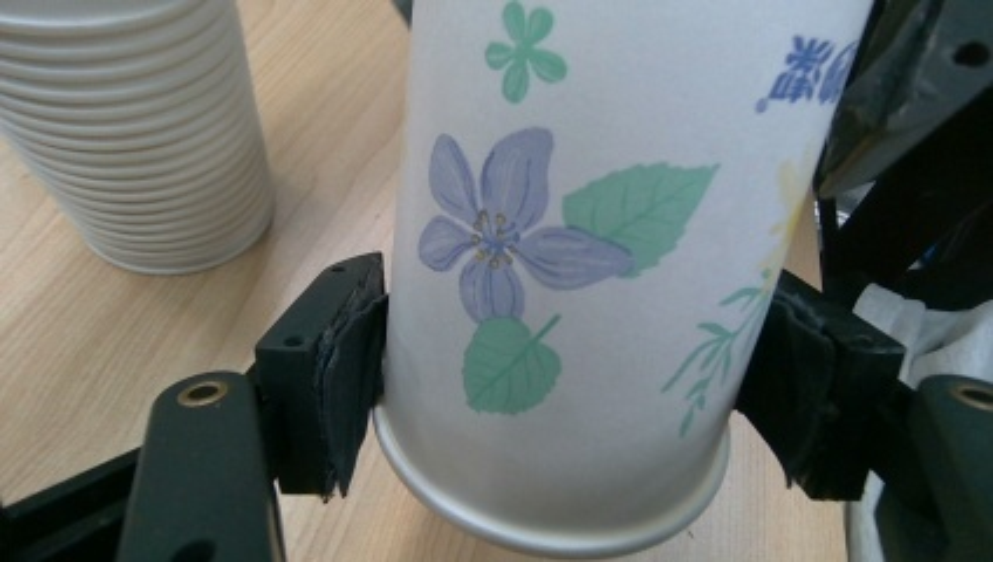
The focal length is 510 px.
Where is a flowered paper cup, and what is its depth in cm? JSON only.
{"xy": [619, 122], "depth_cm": 5.6}
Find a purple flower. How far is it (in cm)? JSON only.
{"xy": [488, 230], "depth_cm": 6.5}
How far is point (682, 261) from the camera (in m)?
0.063
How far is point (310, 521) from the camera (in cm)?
15.9
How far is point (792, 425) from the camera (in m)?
0.077
